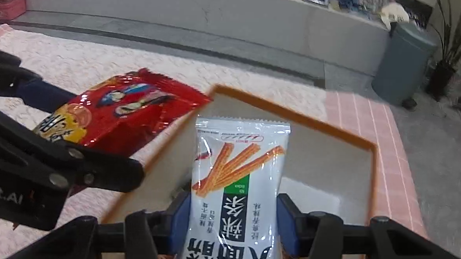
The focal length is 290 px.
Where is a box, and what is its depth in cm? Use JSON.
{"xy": [331, 166], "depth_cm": 35.8}
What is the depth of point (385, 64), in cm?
132.0
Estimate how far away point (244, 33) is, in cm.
154.0
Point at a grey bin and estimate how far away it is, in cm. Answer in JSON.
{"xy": [398, 77], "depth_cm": 126.4}
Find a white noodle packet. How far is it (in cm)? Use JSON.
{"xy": [239, 157], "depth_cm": 13.9}
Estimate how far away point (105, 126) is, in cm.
13.6
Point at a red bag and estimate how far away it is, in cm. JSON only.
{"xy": [120, 114], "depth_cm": 14.4}
